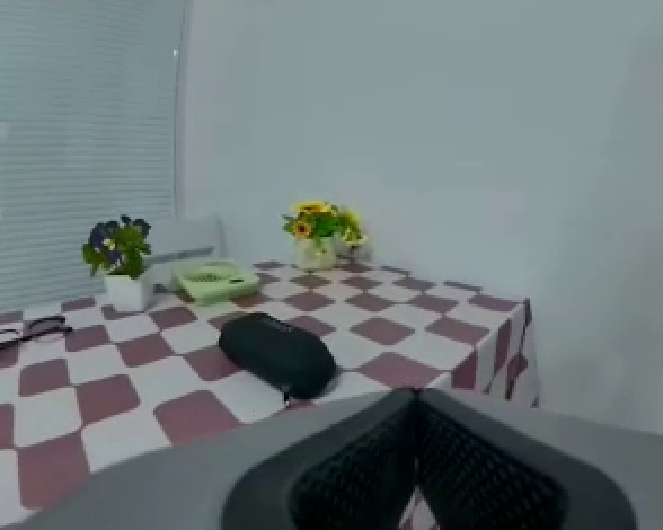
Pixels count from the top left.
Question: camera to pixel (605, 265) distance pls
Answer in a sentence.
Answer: The distance between the lens and pixel (605, 265) is 46.1 cm.

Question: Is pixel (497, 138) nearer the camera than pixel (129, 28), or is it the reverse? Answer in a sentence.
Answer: When pixel (497, 138) and pixel (129, 28) are compared by distance to the camera, the closer is pixel (497, 138).

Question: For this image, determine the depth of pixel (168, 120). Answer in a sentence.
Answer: From the viewpoint of this photo, pixel (168, 120) is 103.8 cm away.

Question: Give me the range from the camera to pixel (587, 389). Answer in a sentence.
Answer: Pixel (587, 389) appears at a camera distance of 51.4 cm.

